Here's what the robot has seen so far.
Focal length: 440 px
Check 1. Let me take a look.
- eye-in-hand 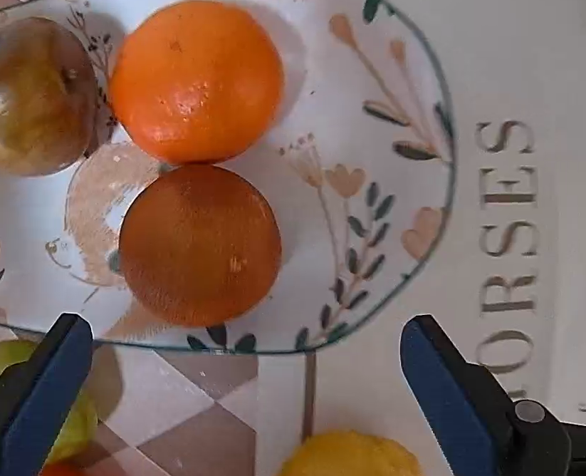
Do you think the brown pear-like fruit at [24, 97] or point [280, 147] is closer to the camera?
the brown pear-like fruit at [24, 97]
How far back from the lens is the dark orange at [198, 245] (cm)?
12.7cm
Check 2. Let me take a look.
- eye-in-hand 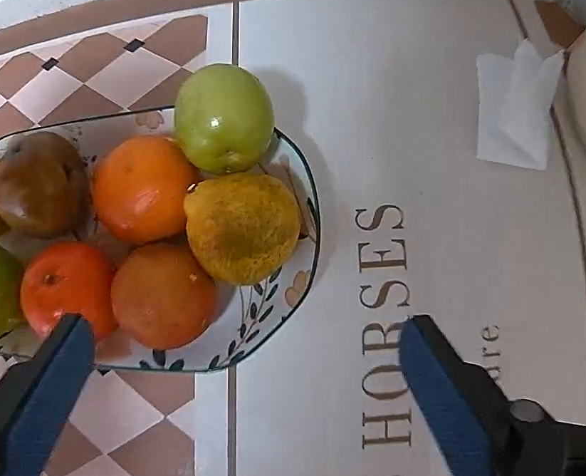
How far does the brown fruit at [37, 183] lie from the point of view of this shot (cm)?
21.3cm
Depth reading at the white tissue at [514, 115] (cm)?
24.4cm
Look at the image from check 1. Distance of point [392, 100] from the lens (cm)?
16.5cm
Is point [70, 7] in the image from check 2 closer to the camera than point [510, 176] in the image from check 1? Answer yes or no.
no
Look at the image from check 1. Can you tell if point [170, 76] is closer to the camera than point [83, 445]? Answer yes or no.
yes
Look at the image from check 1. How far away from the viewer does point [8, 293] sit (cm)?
17.3cm
